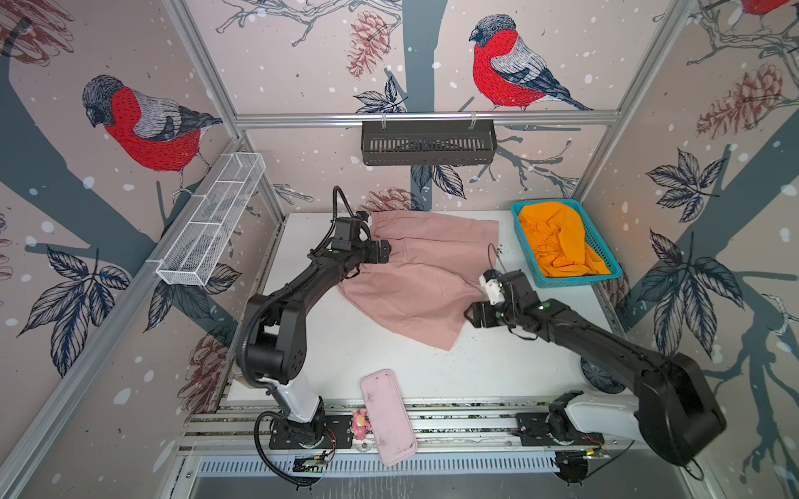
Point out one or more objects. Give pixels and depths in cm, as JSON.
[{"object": "teal plastic basket", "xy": [562, 244], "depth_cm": 101.6}, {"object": "orange shorts", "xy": [556, 230], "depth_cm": 105.4}, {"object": "white wire mesh shelf", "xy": [189, 260], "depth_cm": 70.6}, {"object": "small pink toy figure", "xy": [360, 426], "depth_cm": 73.1}, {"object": "black hanging wire basket", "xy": [384, 142], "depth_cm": 95.2}, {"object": "aluminium frame crossbar", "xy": [606, 119], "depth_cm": 93.2}]
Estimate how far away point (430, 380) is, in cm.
82.3
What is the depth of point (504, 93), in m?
0.920
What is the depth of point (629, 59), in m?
0.838
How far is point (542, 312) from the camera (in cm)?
61.9
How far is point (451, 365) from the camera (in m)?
0.851
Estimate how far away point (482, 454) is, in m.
0.723
